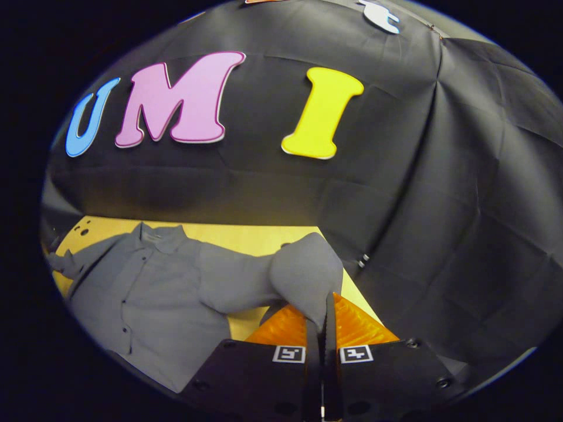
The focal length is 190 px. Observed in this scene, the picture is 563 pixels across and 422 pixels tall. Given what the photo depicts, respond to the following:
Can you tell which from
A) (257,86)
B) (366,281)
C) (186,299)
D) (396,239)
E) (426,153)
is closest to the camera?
(186,299)

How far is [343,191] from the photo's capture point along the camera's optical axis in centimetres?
62.3

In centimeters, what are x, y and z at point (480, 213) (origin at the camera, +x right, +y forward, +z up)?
(60.3, 33.2, -0.3)

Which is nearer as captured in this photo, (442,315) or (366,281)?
(442,315)

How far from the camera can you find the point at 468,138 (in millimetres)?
338

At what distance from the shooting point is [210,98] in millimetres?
368

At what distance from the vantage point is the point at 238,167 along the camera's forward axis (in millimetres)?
519

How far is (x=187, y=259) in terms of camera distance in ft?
1.475

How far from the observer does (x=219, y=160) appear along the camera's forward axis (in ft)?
1.616

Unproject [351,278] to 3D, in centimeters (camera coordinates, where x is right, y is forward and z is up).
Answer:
(30.6, 75.6, -34.7)

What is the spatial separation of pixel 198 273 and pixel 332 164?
1.682ft

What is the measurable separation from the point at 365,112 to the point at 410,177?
319mm

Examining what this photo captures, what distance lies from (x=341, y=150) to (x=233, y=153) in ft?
1.038

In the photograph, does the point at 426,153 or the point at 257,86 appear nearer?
the point at 257,86

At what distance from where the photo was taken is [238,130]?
1.463ft

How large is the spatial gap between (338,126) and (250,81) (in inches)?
11.19

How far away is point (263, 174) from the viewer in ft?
1.791

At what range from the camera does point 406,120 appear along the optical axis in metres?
0.458

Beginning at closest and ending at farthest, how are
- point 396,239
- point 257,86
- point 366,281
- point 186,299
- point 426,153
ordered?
point 186,299 → point 257,86 → point 426,153 → point 396,239 → point 366,281

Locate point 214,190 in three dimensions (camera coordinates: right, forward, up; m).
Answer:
(-0.210, 0.554, 0.070)

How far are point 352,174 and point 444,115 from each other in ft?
1.504

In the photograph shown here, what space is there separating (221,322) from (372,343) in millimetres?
343

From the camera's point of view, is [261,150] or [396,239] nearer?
[261,150]
